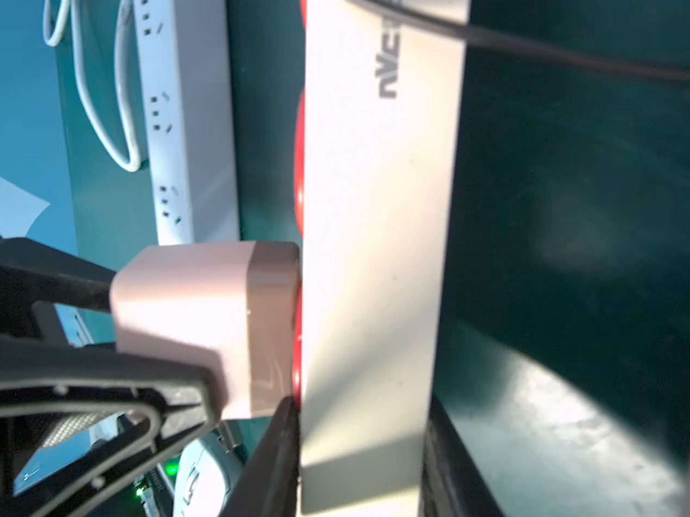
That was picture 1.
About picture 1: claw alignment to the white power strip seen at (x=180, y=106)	left 0.07 metres, up 0.06 metres
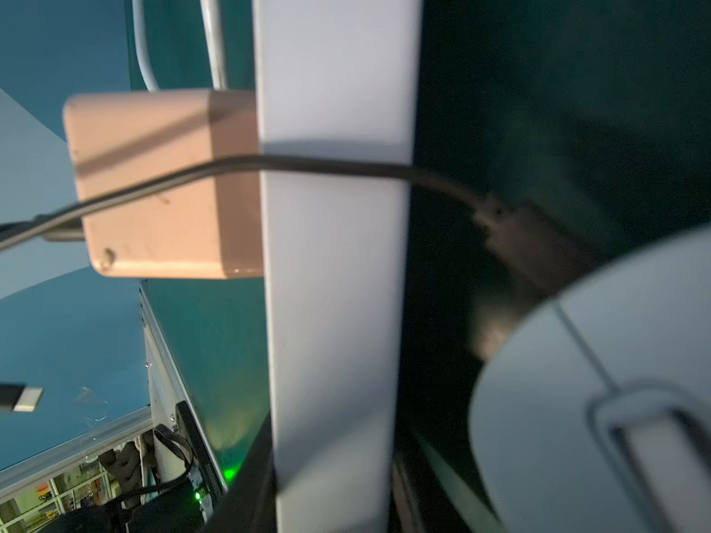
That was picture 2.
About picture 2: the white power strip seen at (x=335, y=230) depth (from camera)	0.06 metres
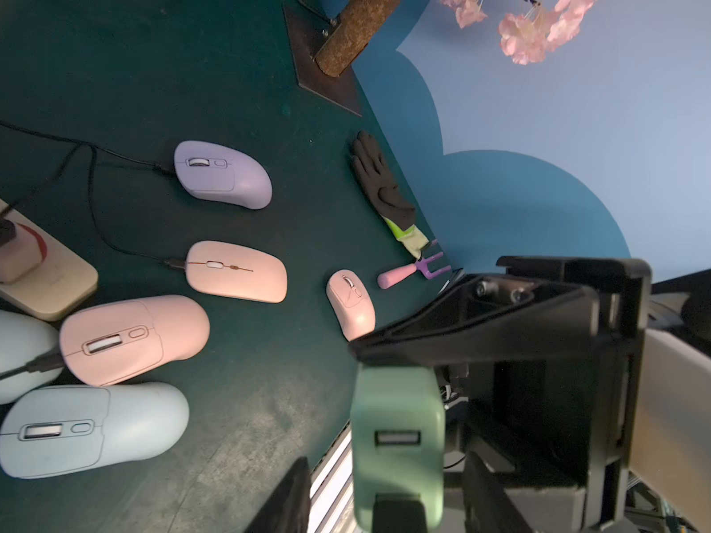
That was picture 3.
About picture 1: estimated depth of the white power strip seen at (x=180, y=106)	0.16 metres
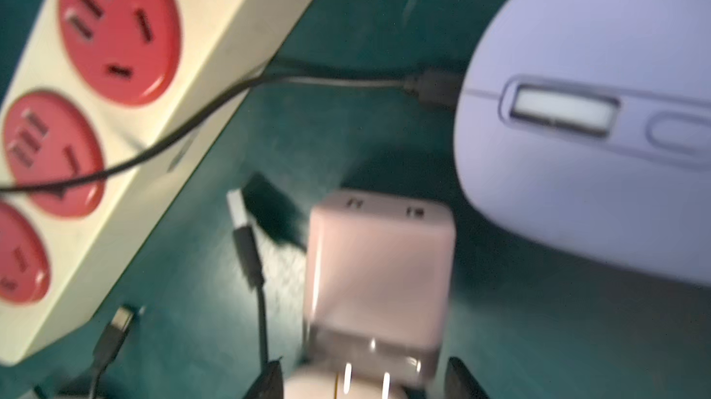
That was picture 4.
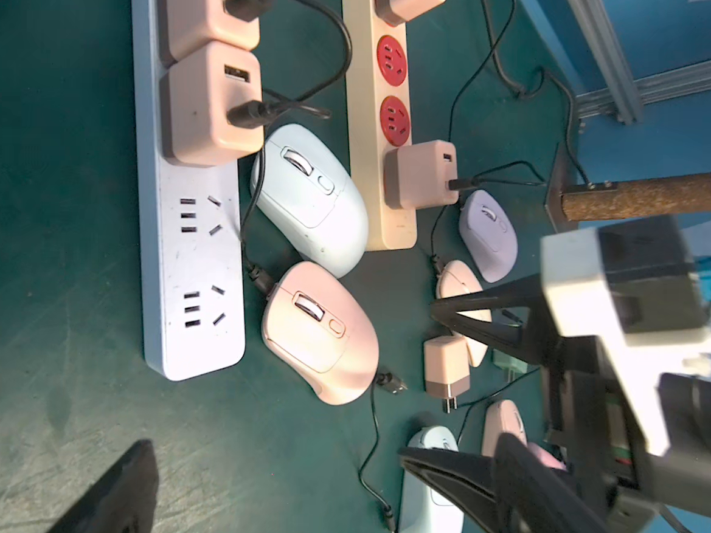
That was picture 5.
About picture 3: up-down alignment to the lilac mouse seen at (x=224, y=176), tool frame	up 0.04 metres
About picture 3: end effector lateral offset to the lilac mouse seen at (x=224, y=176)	left 0.18 metres
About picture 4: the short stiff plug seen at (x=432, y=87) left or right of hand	right
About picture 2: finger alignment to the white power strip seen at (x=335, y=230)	right 0.00 metres, up 0.07 metres
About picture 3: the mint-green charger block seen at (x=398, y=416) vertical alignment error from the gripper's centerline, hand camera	up 0.02 metres
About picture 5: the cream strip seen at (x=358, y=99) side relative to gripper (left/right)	right
